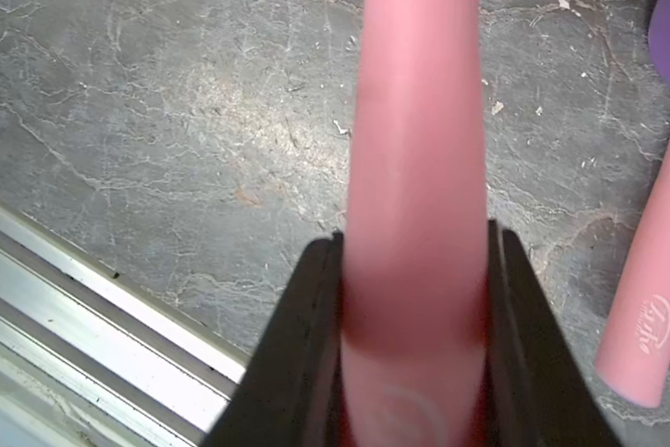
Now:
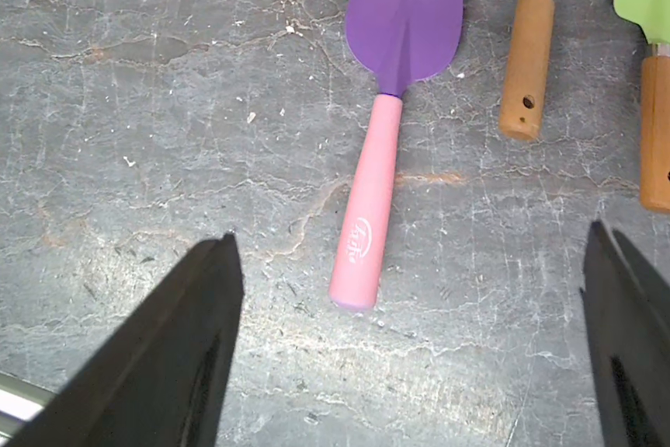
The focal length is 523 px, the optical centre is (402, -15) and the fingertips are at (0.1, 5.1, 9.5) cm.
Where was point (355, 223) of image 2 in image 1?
[650, 300]
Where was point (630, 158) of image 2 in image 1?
out of view
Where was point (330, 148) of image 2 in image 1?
[596, 170]
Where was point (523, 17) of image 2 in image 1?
out of view
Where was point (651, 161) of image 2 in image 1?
out of view
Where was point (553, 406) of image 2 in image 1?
out of view
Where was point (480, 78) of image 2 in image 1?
out of view
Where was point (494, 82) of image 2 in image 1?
out of view
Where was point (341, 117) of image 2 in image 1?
[617, 135]
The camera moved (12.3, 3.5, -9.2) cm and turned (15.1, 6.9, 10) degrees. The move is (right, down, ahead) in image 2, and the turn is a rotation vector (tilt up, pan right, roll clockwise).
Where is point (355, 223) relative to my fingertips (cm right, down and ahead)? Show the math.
In image 1: (650, 300)
Lens distortion: small
Without the rotation = (650, 300) rotated by (-15.1, -6.9, -10) degrees = (689, 443)
Parallax in x = 689 - 355 = 334 px
Pixels from centre = 689 - 402 = 287 px
Depth = (focal length * move right - pixels from centre * move ahead) / parallax = (523 * 12.3 - 287 * (-9.2)) / 334 = (6432.9 - (-2640.4)) / 334 = 9073.3 / 334 = 27.2 cm
Right of the camera: about -2.4 cm
Down from the camera: about 11.5 cm
Offset = (right, down, depth) - fingertips = (-2.4, 11.5, 27.2) - (0.1, 5.1, 9.5) = (-2.5, 6.4, 17.7) cm
Between the fingers? no
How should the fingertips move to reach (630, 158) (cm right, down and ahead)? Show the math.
In image 1: out of view, so can't triangulate
Estimated depth: about 31.7 cm
Right of the camera: about 13.9 cm
Down from the camera: about 9.8 cm
Offset = (right, down, depth) - fingertips = (13.9, 9.8, 31.7) - (0.1, 5.1, 9.5) = (13.8, 4.7, 22.2) cm
Between the fingers? no
